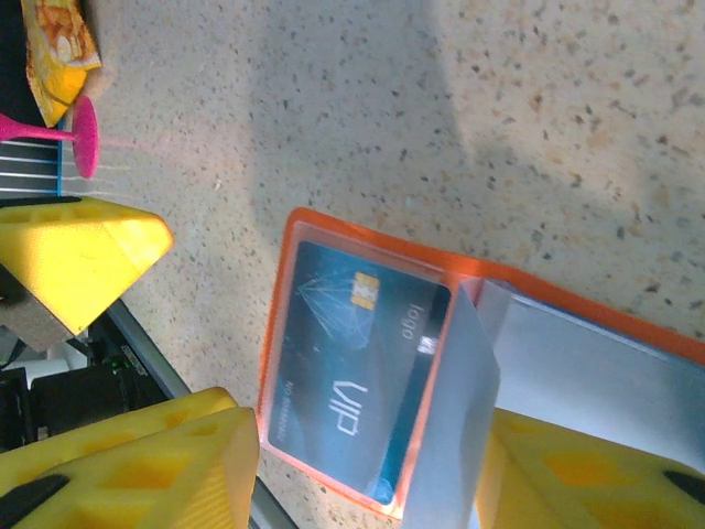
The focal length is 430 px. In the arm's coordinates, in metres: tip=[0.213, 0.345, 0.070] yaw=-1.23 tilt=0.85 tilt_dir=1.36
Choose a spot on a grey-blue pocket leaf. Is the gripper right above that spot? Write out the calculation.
Grey-blue pocket leaf: pixel (457, 386)
Going straight down, the gripper lands at: (438, 394)
Gap right in the picture ≈ 0.009 m
Gap up in the picture ≈ 0.005 m
Picture right, in the arm's axes = (cos(yaw), sin(yaw)) = (cos(-1.23), sin(-1.23)) = (0.334, -0.942)
Picture up, in the arm's axes = (-sin(yaw), cos(yaw)) = (0.942, 0.334)
Move = gap right × picture right + gap up × picture up = 0.009 × (0.334, -0.942) + 0.005 × (0.942, 0.334) = (0.008, -0.007) m
New position = tip + move = (0.213, 0.345) + (0.008, -0.007) = (0.221, 0.338) m
Length of the move = √(0.008² + (-0.007)²) = 0.011 m
Lined up (within 0.02 m)? 0.011 < 0.02, so yes
